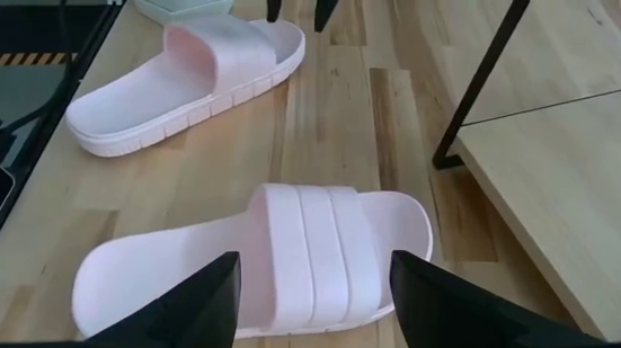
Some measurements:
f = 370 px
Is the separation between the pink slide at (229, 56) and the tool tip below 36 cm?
yes

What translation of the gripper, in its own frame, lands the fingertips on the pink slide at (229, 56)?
left: 6.3 cm, up: 6.5 cm, forward: 26.4 cm

